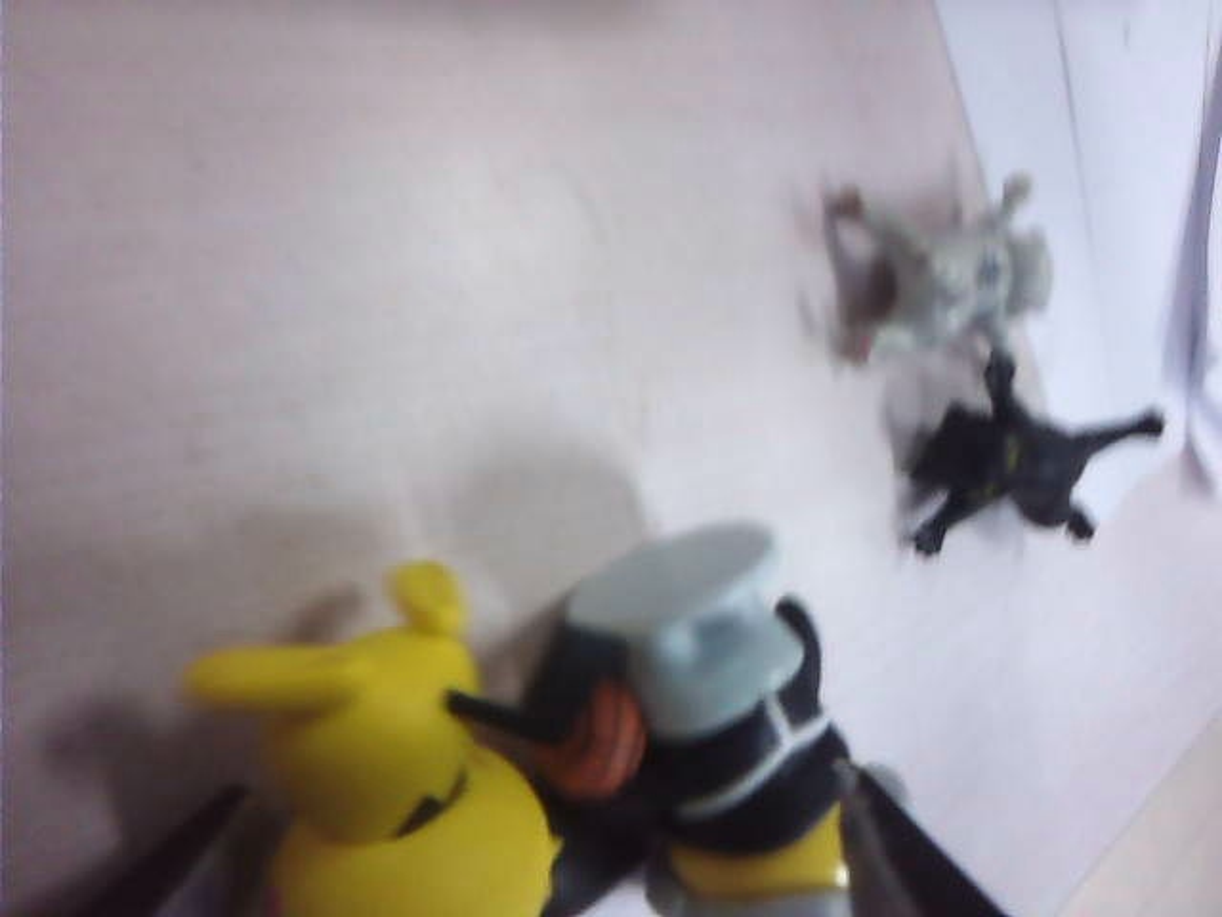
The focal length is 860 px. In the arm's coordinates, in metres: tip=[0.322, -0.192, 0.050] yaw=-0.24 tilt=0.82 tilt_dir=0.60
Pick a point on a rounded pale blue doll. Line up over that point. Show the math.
Rounded pale blue doll: at (697, 629)
Spot straight below the gripper: (538, 806)
Offset right in the picture ≈ 0.028 m
Offset up in the picture ≈ 0.017 m
Picture right, in the arm's axes = (cos(yaw), sin(yaw)) = (cos(-0.24), sin(-0.24)) = (0.971, -0.238)
Picture up, in the arm's axes = (-sin(yaw), cos(yaw)) = (0.238, 0.971)
Move = offset right · picture right + offset up · picture up = 0.028 · (0.971, -0.238) + 0.017 · (0.238, 0.971) = (0.031, 0.010) m
Target = tip + move = (0.322, -0.192) + (0.031, 0.010) = (0.353, -0.182) m
Length of the move = √(0.031² + 0.010²) = 0.033 m
Lined up before moving (within 0.02 m)? 0.033 ≥ 0.02, so no
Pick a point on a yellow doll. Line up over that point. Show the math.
Yellow doll: at (373, 747)
Spot straight below the gripper: (538, 806)
Offset right in the picture ≈ -0.020 m
Offset up in the picture ≈ 0.009 m
Picture right, in the arm's axes = (cos(yaw), sin(yaw)) = (cos(-0.24), sin(-0.24)) = (0.971, -0.238)
Picture up, in the arm's axes = (-sin(yaw), cos(yaw)) = (0.238, 0.971)
Move = offset right · picture right + offset up · picture up = -0.020 · (0.971, -0.238) + 0.009 · (0.238, 0.971) = (-0.017, 0.013) m
Target = tip + move = (0.322, -0.192) + (-0.017, 0.013) = (0.305, -0.179) m
Length of the move = √((-0.017)² + 0.013²) = 0.021 m
Lined up before moving (within 0.02 m)? 0.021 ≥ 0.02, so no
